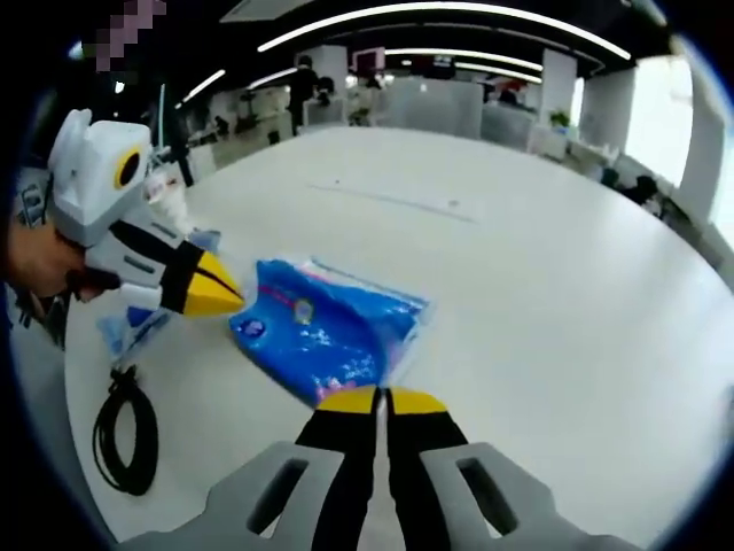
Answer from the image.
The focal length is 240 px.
> How far is the point at (537, 239) from me, looking through this camera (centimeters)? Answer in a sentence.
Looking through the camera, the point at (537, 239) is about 25.9 cm away.
> What's the distance from my viewpoint to the point at (555, 251) (centimeters)? Answer in a sentence.
The z-distance from the camera to the point at (555, 251) is 24.1 cm.
> Camera-to-point at (407, 328) range (centimeters)? Answer in a sentence.
From the viewpoint of this photo, the point at (407, 328) is 14.5 cm away.
> the depth at the point at (379, 115) (centimeters)? Answer in a sentence.
Seen from the camera, the point at (379, 115) lies at a depth of 229.6 cm.
> What distance is the point at (529, 257) from the camera at (centimeters)? Answer in a sentence.
From the lens, the point at (529, 257) is about 23.3 cm away.
